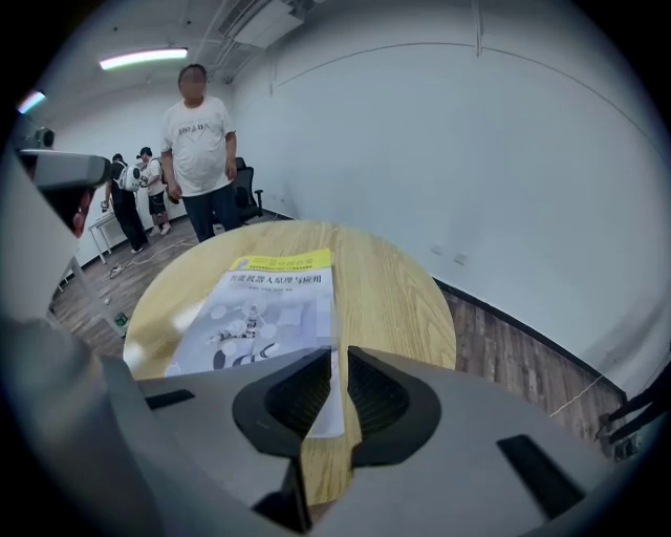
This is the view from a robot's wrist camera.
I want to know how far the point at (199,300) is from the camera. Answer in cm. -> 21.0cm
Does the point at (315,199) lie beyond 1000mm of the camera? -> yes
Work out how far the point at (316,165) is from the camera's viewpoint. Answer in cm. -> 172.6cm
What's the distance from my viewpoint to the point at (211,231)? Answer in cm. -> 117.5cm
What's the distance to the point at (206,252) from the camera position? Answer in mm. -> 328mm
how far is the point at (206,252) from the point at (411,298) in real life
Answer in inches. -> 18.5in
